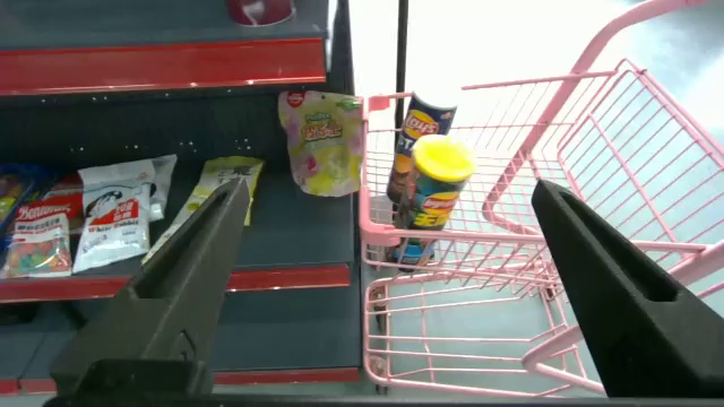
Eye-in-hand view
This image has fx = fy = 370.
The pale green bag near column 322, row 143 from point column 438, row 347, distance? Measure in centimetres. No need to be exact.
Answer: 71
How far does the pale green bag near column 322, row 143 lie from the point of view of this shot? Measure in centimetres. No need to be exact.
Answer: 71
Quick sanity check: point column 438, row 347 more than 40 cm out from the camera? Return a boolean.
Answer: True
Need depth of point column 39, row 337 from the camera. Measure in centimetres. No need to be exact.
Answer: 100
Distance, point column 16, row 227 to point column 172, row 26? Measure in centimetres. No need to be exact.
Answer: 61
